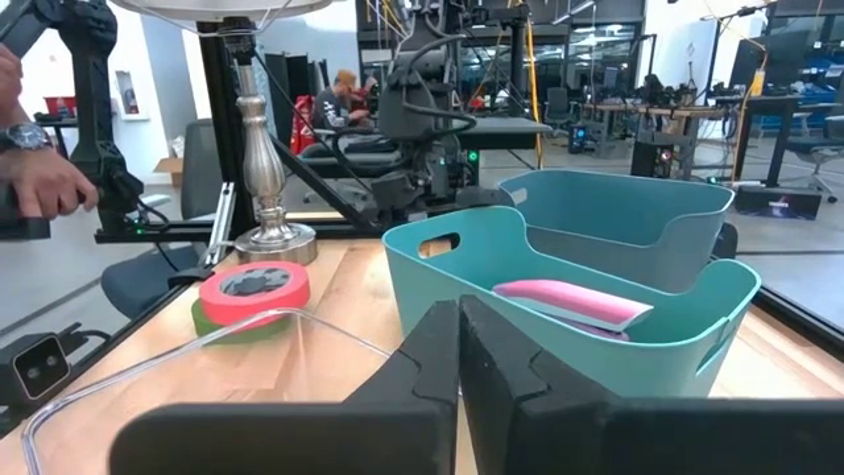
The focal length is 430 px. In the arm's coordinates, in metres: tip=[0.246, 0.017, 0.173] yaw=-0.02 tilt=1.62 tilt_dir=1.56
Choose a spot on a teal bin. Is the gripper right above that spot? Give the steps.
Teal bin: at (663, 363)
Where the gripper would land: below the image
Offset right in the image ≈ 0.114 m
Offset up in the image ≈ 0.090 m
Image right, in the arm's axes = (cos(yaw), sin(yaw)) = (cos(-0.02), sin(-0.02)) = (1.000, -0.020)
Image up, in the arm's axes = (-sin(yaw), cos(yaw)) = (0.020, 1.000)
Move = offset right × image right + offset up × image up = 0.114 × (1.000, -0.020) + 0.090 × (0.020, 1.000) = (0.116, 0.088) m
New position = tip + move = (0.246, 0.017) + (0.116, 0.088) = (0.362, 0.105) m
Distance to move = √(0.116² + 0.088²) = 0.146 m
Lined up (within 0.02 m)? 0.146 ≥ 0.02, so no
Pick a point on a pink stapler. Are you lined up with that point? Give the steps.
Pink stapler: at (599, 312)
Where the gripper would land: below the image
Offset right in the image ≈ 0.140 m
Offset up in the image ≈ 0.228 m
Image right, in the arm's axes = (cos(yaw), sin(yaw)) = (cos(-0.02), sin(-0.02)) = (1.000, -0.020)
Image up, in the arm's axes = (-sin(yaw), cos(yaw)) = (0.020, 1.000)
Move = offset right × image right + offset up × image up = 0.140 × (1.000, -0.020) + 0.228 × (0.020, 1.000) = (0.145, 0.225) m
New position = tip + move = (0.246, 0.017) + (0.145, 0.225) = (0.391, 0.242) m
Distance to move = √(0.145² + 0.225²) = 0.268 m
Lined up (within 0.02 m)? 0.268 ≥ 0.02, so no
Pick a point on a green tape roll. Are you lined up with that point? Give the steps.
Green tape roll: at (251, 335)
Where the gripper would land: below the image
Offset right in the image ≈ -0.194 m
Offset up in the image ≈ 0.304 m
Image right, in the arm's axes = (cos(yaw), sin(yaw)) = (cos(-0.02), sin(-0.02)) = (1.000, -0.020)
Image up, in the arm's axes = (-sin(yaw), cos(yaw)) = (0.020, 1.000)
Move = offset right × image right + offset up × image up = -0.194 × (1.000, -0.020) + 0.304 × (0.020, 1.000) = (-0.188, 0.308) m
New position = tip + move = (0.246, 0.017) + (-0.188, 0.308) = (0.058, 0.325) m
Distance to move = √((-0.188)² + 0.308²) = 0.361 m
Lined up (within 0.02 m)? 0.361 ≥ 0.02, so no
